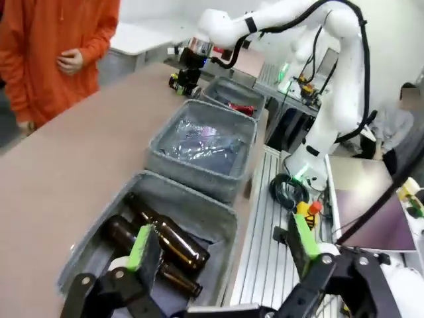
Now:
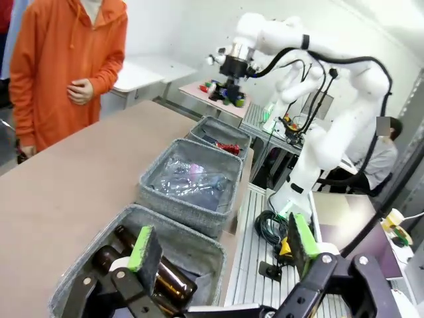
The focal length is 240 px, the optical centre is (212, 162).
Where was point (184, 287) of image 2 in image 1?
[196, 256]
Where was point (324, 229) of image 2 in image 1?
[341, 194]
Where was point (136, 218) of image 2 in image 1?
[146, 185]
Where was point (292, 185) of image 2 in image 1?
[308, 147]
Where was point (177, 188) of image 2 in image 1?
[189, 151]
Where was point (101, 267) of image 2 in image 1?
[111, 238]
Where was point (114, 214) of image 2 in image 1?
[123, 182]
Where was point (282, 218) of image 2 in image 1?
[297, 181]
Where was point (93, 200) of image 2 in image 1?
[102, 168]
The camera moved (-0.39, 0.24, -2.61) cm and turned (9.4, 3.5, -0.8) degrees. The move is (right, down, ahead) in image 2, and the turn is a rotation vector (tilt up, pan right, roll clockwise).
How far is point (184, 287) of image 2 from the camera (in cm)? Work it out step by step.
In image 1: (196, 256)
Lens distortion: too large to triangulate
Depth ≈ 38.3 cm
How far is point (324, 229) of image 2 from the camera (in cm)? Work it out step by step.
In image 1: (341, 194)
Lens distortion: too large to triangulate
Depth ≈ 92.5 cm
